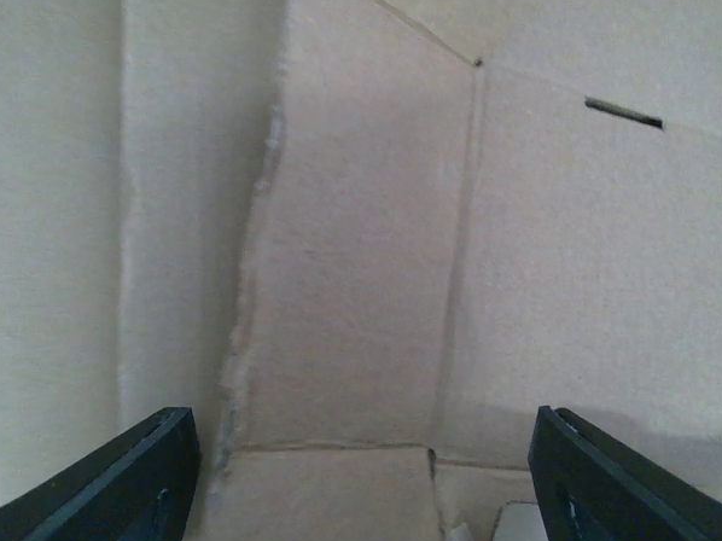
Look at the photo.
camera-to-point at (539, 302) distance:
128 millimeters
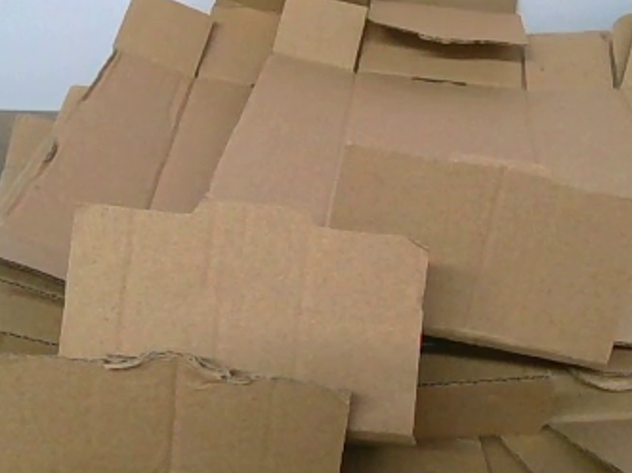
camera-to-point at (577, 308) distance:
219 millimeters
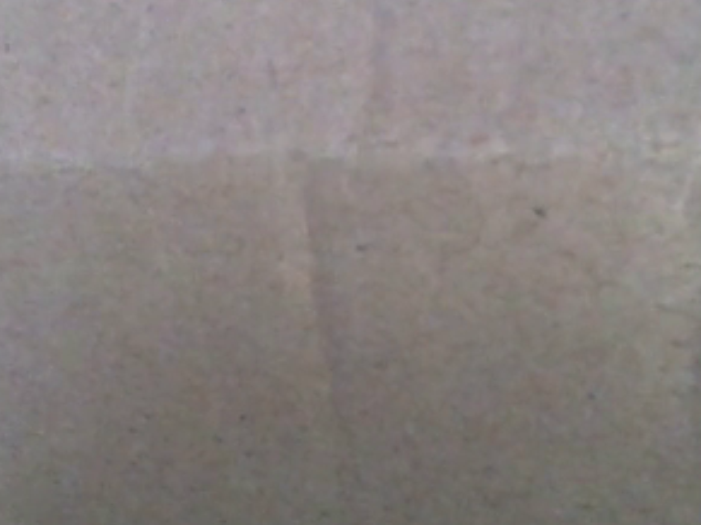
camera-to-point at (360, 46) distance:
57 millimeters
